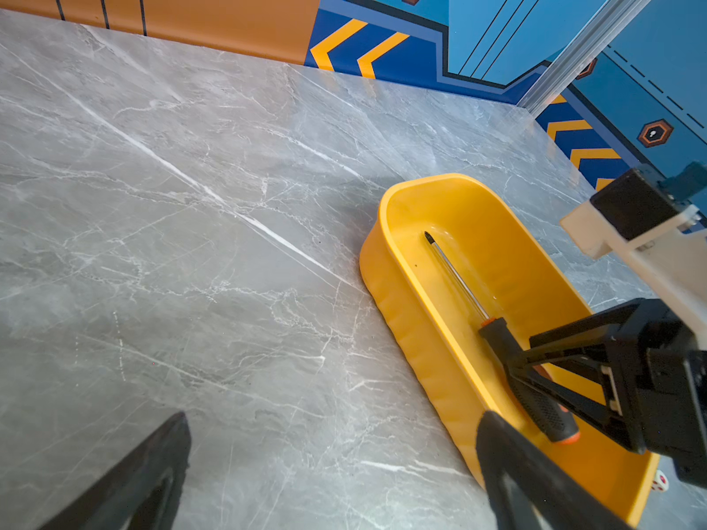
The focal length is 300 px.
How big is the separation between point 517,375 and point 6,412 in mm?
328

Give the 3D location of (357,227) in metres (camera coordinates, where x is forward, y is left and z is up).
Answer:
(0.298, -0.003, 0.035)

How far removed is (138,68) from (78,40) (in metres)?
0.054

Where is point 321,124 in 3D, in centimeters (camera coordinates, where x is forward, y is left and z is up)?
(35.8, 4.0, 16.1)

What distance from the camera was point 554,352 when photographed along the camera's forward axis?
22.5cm

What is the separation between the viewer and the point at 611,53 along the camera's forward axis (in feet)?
2.133

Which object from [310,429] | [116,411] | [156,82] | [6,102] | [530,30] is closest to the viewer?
[116,411]

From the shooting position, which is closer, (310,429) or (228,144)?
(310,429)

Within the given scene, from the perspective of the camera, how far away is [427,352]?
0.699 feet

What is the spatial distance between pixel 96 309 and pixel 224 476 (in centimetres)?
12.1

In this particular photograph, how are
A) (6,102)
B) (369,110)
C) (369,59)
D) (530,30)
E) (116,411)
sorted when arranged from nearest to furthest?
1. (116,411)
2. (6,102)
3. (369,110)
4. (369,59)
5. (530,30)

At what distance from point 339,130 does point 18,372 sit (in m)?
0.341

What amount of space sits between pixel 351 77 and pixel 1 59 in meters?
0.377

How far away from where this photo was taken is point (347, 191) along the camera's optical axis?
1.041 ft

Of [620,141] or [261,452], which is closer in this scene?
[261,452]

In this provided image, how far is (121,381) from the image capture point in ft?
0.536

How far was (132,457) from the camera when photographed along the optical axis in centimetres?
7.0

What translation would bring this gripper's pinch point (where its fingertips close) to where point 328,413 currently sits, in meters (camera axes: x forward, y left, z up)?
(0.107, 0.012, -0.044)

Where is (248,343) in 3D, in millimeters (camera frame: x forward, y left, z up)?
(202, 73, -51)

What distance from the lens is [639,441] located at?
0.176 m

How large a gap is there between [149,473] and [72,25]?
407 mm

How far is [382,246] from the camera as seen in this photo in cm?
22.0

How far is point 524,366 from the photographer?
247 millimetres

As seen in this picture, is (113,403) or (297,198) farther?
(297,198)

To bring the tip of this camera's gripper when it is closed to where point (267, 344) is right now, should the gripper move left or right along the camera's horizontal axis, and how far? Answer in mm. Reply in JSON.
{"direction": "left", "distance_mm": 56}

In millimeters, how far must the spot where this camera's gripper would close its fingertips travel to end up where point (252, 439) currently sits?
110

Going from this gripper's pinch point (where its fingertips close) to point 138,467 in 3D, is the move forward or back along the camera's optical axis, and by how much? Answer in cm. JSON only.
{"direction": "back", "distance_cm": 2.7}
